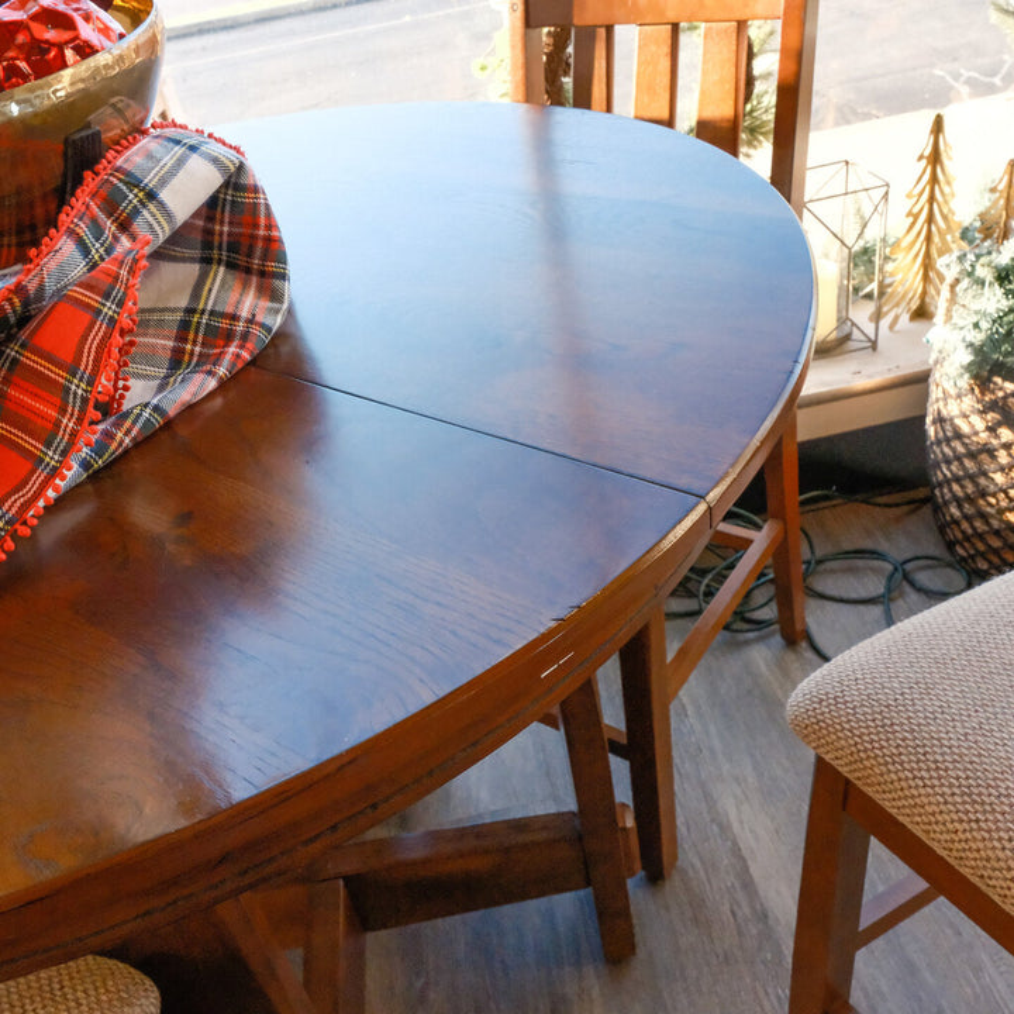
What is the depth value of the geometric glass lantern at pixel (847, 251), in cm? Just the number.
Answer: 241.8
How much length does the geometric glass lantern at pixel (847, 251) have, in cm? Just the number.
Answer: 28.1
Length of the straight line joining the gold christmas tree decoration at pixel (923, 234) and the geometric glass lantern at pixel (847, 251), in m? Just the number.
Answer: 0.139
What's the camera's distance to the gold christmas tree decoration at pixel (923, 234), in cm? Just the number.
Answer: 246.0
